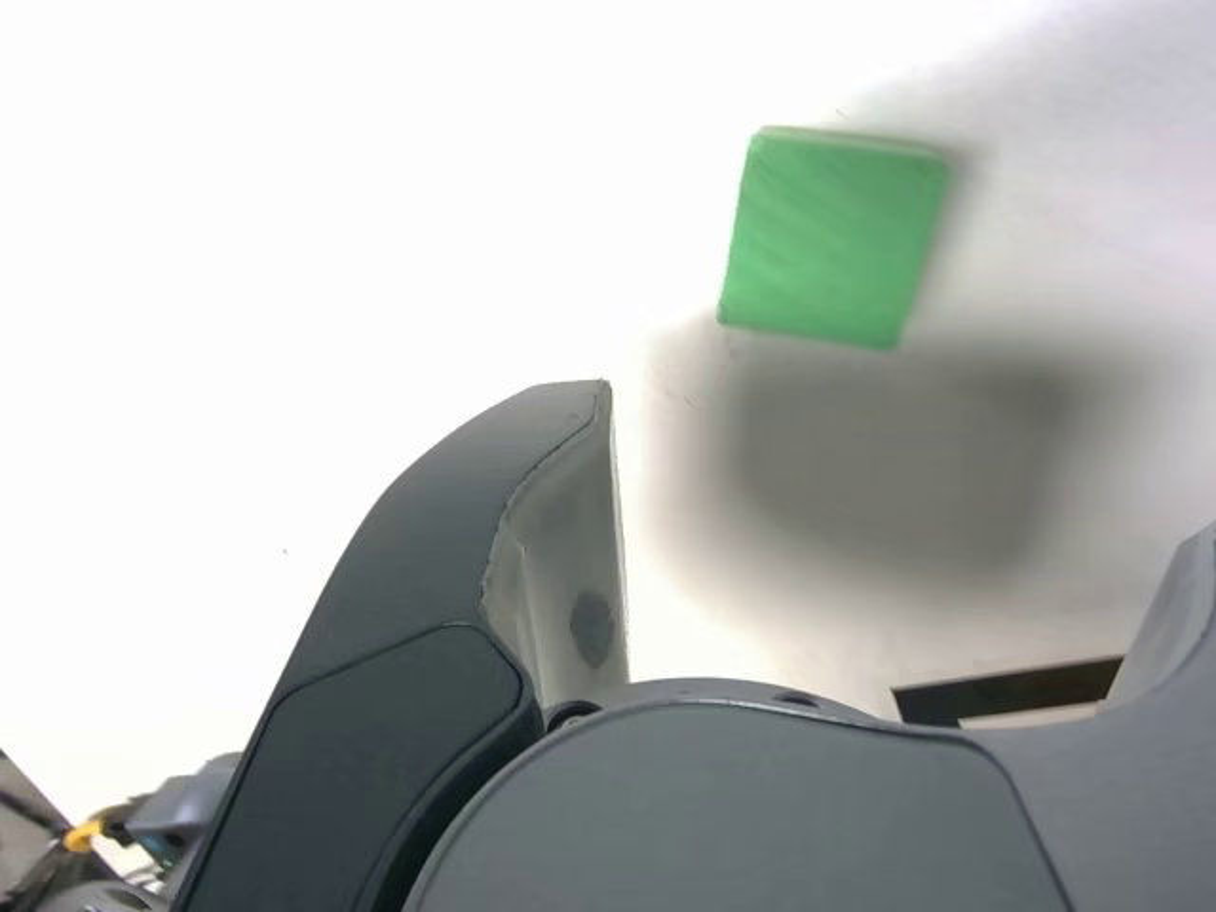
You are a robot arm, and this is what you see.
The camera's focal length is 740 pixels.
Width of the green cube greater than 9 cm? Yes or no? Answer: No.
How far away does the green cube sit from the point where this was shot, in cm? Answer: 17.9 cm.
